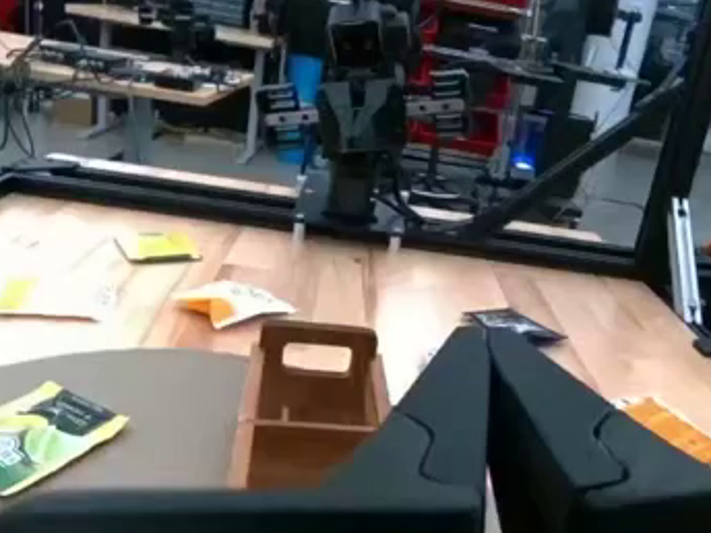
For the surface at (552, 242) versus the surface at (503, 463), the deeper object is the surface at (552, 242).
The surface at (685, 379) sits 55.4 cm from the camera.
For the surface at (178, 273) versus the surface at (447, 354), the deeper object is the surface at (178, 273).
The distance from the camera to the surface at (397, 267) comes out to 70.6 cm.
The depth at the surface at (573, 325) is 62.7 cm.
